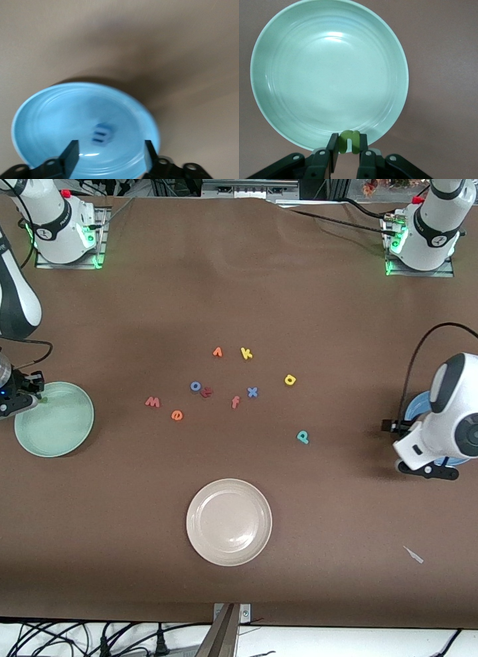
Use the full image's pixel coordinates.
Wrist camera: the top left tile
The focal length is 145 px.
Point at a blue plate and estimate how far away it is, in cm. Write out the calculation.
Pixel: (45, 122)
Edge pixels: (11, 130), (158, 130)
Span in the image = 158 − 11 = 147 px
True span ≈ 18.6 cm
Distance = focal length × true span / span in the image = 145 × 18.6 / 147 = 18.3 cm
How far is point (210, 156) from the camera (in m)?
0.242
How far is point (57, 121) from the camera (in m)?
0.203
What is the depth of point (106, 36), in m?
0.157
